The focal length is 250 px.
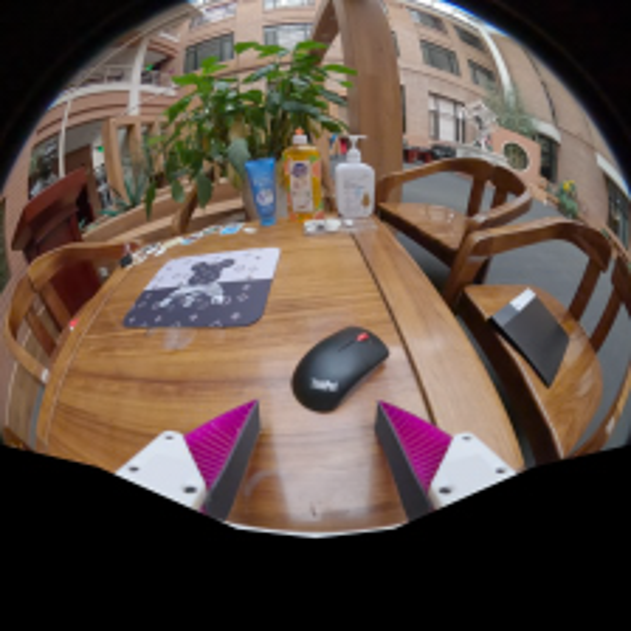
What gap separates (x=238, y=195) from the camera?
1665 millimetres

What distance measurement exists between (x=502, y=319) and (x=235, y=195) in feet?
6.107

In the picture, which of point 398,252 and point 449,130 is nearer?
point 398,252

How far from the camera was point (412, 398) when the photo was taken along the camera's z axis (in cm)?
20.6

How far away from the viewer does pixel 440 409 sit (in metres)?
0.190

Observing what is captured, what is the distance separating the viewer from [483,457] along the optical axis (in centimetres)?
7.3

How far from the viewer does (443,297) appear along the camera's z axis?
2.165ft

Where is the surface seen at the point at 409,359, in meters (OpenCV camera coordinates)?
(0.099, 0.047, 0.244)

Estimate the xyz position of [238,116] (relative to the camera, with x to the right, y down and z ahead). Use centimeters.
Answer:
(-29.2, -74.1, 65.6)

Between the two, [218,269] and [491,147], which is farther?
[491,147]

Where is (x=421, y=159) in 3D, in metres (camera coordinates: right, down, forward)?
(2.865, -4.241, 5.255)

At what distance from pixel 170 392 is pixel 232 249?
1.058ft

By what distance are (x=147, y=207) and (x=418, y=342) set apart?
3.782 feet

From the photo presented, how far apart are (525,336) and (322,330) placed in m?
0.507

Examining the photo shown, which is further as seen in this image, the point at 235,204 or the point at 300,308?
the point at 235,204

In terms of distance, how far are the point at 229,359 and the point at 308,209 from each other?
39.2 centimetres

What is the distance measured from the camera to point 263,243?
46.6 cm

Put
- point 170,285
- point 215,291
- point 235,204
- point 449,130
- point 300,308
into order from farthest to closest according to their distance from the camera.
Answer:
point 449,130 > point 235,204 > point 170,285 > point 215,291 > point 300,308

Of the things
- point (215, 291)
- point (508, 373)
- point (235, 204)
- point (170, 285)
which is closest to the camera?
point (215, 291)

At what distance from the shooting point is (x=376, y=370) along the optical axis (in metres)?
0.234

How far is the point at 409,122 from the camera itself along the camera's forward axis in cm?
495.6

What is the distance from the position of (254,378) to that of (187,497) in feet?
0.587

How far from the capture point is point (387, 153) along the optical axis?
1329 millimetres
